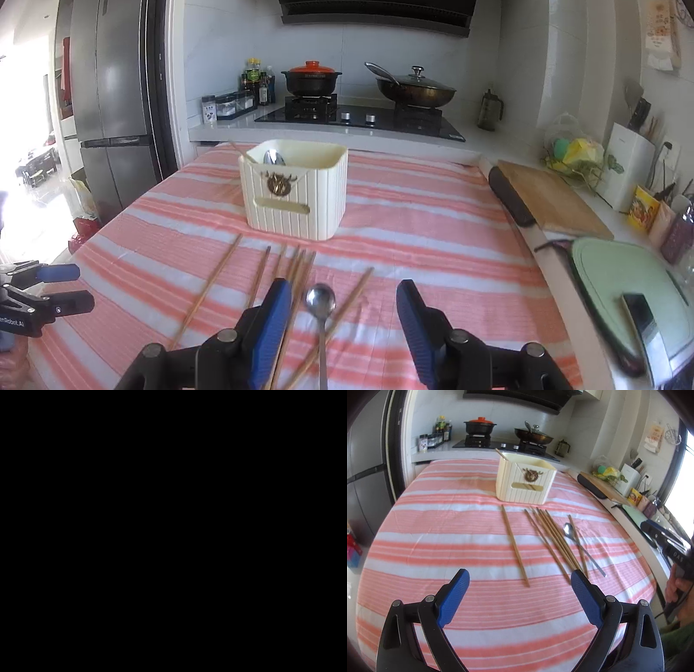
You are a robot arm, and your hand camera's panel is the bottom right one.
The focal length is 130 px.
Depth order question: does the metal spoon at (582,547) come after the pink striped tablecloth at (444,524) going away from the camera? Answer: Yep.
From this vantage point, how far off is the surface at (476,634)? Measure in cm. A rough figure will do. Just the number. Answer: 14
Could you estimate how far the cream utensil holder at (526,481) is from the camera? Measure in cm. A rough figure will do. Just the number. Answer: 36
In terms of distance to the camera, which is greater: the surface at (488,422) or the surface at (410,535)? Answer: surface at (488,422)
What's the distance from my viewpoint to the surface at (567,437)? Measure in cm. A rough figure will do. Just the number. Answer: 107
please estimate depth for the surface at (620,608)
Measure in cm. A rough figure will do. Just the number. Answer: 5
